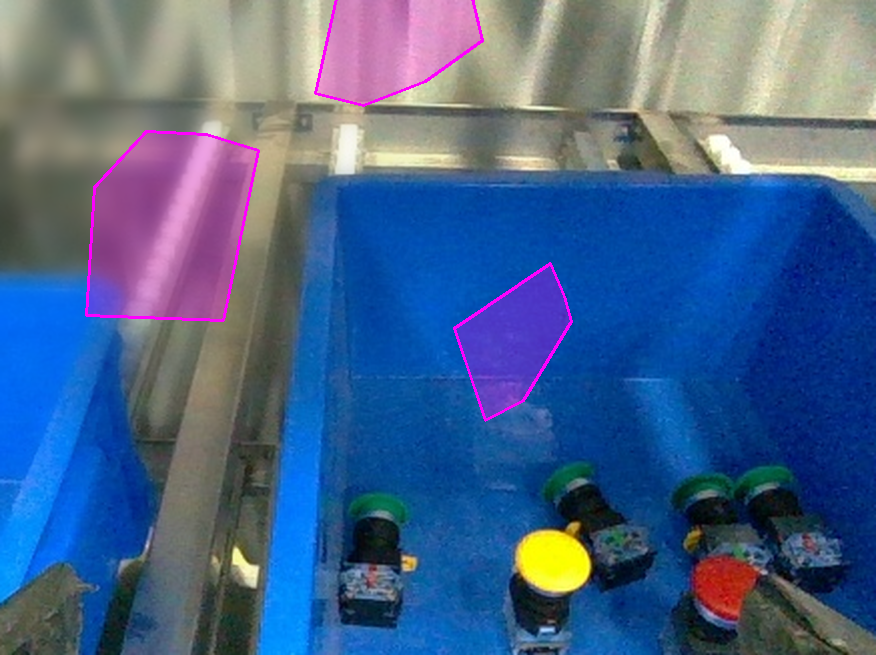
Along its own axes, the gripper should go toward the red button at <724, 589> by 189 millimeters to the right and 203 millimeters down.
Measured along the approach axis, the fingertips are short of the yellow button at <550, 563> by 244 millimeters.
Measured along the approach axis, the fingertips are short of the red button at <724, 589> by 223 millimeters.
